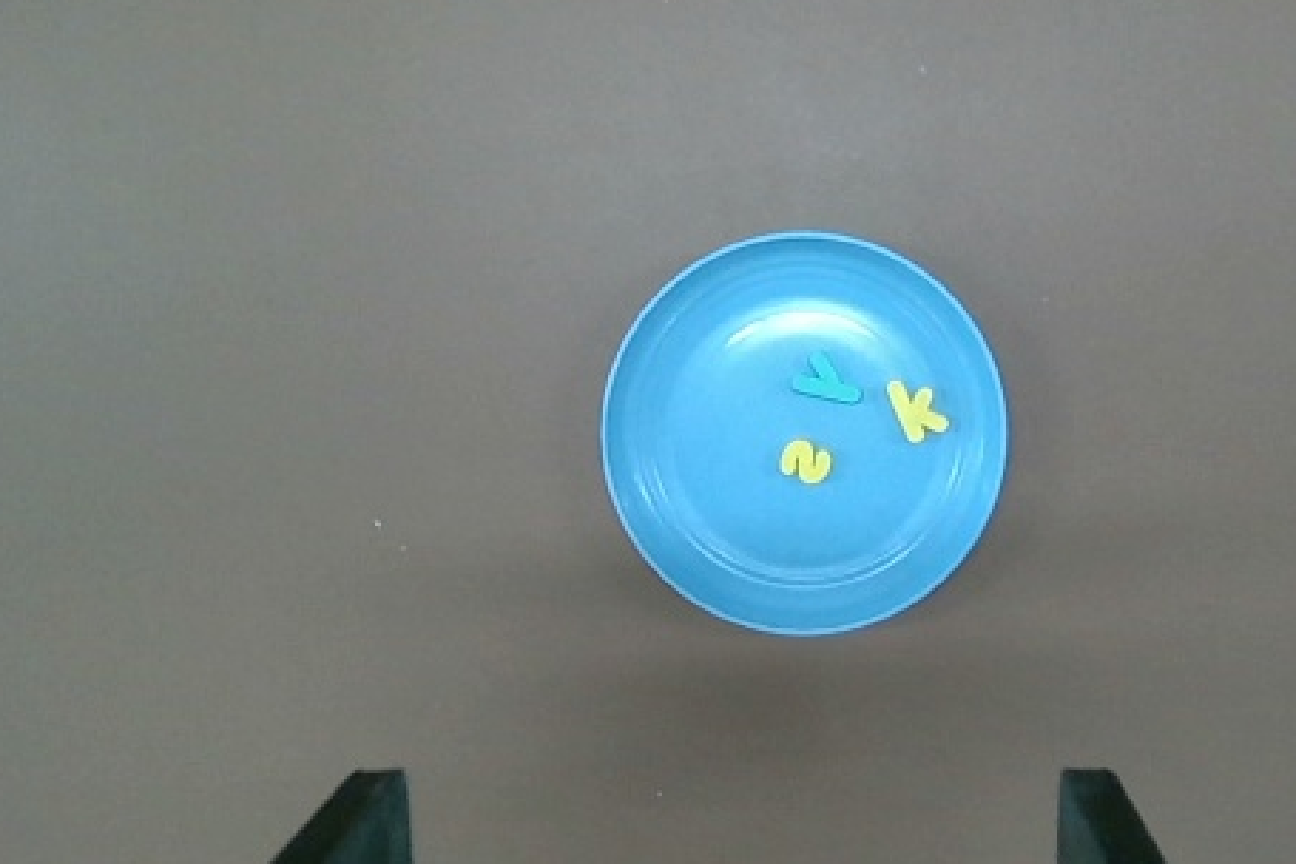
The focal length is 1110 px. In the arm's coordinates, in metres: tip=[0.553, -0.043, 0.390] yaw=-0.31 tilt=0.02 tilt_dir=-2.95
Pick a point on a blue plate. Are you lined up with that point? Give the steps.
Blue plate: pixel (802, 402)
Where the gripper would land: (798, 429)
Offset right in the picture ≈ 0.002 m
Offset up in the picture ≈ 0.013 m
Picture right, in the arm's axes = (cos(yaw), sin(yaw)) = (cos(-0.31), sin(-0.31)) = (0.952, -0.305)
Picture up, in the arm's axes = (-sin(yaw), cos(yaw)) = (0.305, 0.952)
Move = offset right × picture right + offset up × picture up = 0.002 × (0.952, -0.305) + 0.013 × (0.305, 0.952) = (0.006, 0.012) m
Goal = tip + move = (0.553, -0.043) + (0.006, 0.012) = (0.559, -0.031) m
Length of the move = √(0.006² + 0.012²) = 0.013 m
Lined up (within 0.02 m)? 0.013 < 0.02, so yes
